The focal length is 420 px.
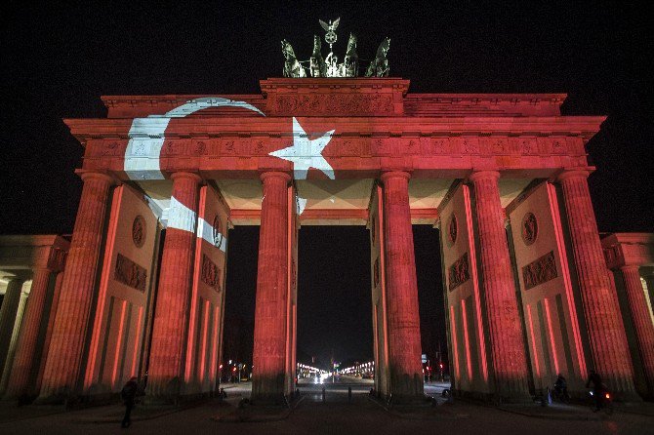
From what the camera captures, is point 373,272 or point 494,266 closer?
point 494,266

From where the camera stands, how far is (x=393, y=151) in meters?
21.0

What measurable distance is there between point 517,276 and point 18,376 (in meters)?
27.1

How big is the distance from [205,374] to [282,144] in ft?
42.5

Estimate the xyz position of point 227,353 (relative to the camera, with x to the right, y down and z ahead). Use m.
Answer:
(-18.41, 25.30, 78.12)

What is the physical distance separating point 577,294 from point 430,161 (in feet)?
29.9

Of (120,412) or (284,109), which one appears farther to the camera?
(284,109)

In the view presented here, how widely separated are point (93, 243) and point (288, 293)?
9427 millimetres

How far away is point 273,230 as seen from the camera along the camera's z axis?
65.1 ft

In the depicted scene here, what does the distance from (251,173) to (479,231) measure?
1161cm

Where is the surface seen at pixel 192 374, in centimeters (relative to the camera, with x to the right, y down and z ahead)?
(-654, 764, 2050)

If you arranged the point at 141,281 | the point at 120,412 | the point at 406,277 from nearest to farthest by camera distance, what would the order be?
the point at 120,412, the point at 406,277, the point at 141,281

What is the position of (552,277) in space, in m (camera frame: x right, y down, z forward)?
(11.24, 2.99, 20.92)

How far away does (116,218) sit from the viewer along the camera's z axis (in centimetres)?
2108

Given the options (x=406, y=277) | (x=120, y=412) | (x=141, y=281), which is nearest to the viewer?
(x=120, y=412)

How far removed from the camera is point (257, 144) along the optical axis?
21.3 metres

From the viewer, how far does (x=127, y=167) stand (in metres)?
20.8

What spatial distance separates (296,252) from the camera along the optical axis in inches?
998

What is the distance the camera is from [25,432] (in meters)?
11.2

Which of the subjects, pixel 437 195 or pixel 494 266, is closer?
pixel 494 266

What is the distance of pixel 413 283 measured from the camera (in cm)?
1930

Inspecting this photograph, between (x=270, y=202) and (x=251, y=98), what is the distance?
634cm

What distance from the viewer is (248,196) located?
2609 centimetres
